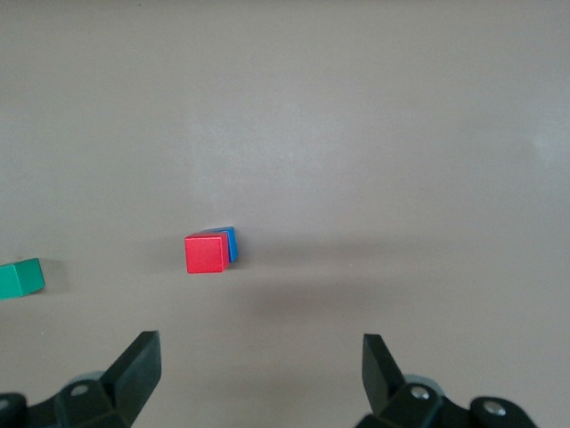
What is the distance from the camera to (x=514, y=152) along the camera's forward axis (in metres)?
0.540

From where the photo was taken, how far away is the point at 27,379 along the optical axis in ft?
1.864

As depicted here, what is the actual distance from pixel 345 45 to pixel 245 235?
333mm

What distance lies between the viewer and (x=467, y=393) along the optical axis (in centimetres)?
57.0

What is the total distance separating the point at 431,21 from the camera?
1.723ft

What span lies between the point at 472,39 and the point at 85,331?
2.537 ft

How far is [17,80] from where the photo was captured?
1.746ft

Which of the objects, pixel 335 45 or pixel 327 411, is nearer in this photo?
pixel 335 45

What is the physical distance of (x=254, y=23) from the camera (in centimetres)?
52.6

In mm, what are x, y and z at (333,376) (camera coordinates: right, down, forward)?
(76, 267, 568)

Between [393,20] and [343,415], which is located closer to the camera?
[393,20]

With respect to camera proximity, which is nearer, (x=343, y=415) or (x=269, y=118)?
(x=269, y=118)

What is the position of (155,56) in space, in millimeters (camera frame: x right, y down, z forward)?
(-204, -246, 530)

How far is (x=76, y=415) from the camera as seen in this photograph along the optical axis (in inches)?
3.76

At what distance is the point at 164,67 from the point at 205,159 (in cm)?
15.4

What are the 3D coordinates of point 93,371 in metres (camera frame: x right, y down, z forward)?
(-0.321, 0.259, 0.567)

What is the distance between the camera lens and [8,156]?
541 millimetres

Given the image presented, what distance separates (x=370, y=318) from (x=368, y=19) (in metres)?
0.471

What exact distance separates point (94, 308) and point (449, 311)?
1.902 ft

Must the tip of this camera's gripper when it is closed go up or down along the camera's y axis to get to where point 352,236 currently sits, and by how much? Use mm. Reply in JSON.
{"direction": "up", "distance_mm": 26}

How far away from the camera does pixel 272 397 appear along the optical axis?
1.871 ft

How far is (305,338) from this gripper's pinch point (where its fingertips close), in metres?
0.425

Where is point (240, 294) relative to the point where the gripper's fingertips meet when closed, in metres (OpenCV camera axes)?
(-0.064, 0.068, 0.394)

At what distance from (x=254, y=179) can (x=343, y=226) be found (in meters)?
0.160

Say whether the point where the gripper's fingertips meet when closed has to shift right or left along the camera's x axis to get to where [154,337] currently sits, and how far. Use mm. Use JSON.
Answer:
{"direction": "left", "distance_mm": 45}
